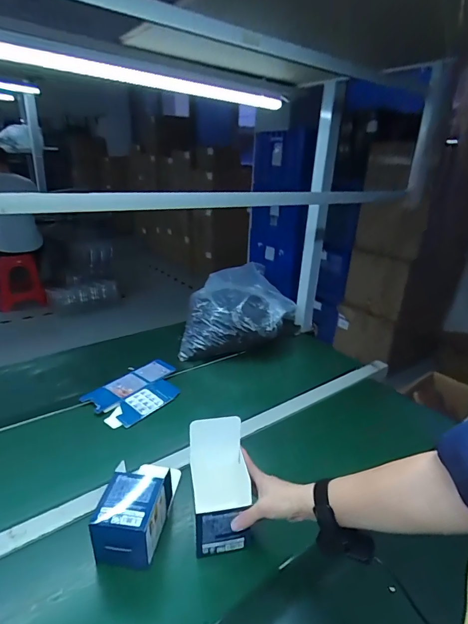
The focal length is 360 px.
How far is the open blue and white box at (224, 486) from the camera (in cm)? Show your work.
Edges: (216, 418), (226, 553)
Real size ≈ 20.8 cm
Size in pixels = √((226 - 216)² + (553 - 418)²) = 135 px
Distance from the camera = focal length × real size / size in pixels = 360 × 20.8 / 135 = 55.5 cm
